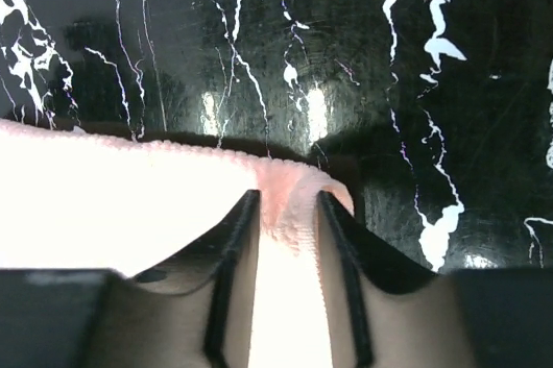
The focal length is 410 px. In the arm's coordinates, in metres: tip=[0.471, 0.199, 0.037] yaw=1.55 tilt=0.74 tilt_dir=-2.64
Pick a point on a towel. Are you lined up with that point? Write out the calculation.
Towel: pixel (49, 199)
Going straight down, the gripper lands at: (292, 196)
Error right in the picture ≈ -0.138 m
Error up in the picture ≈ -0.022 m
Picture right, in the arm's axes = (cos(yaw), sin(yaw)) = (cos(1.55), sin(1.55)) = (0.021, 1.000)
Picture up, in the arm's axes = (-sin(yaw), cos(yaw)) = (-1.000, 0.021)
Move = error right · picture right + error up · picture up = -0.138 · (0.021, 1.000) + (-0.022) · (-1.000, 0.021) = (0.019, -0.138) m
Target = tip + move = (0.471, 0.199) + (0.019, -0.138) = (0.490, 0.061) m
Length of the move = √(0.019² + (-0.138)²) = 0.139 m
Lined up (within 0.02 m)? 0.139 ≥ 0.02, so no
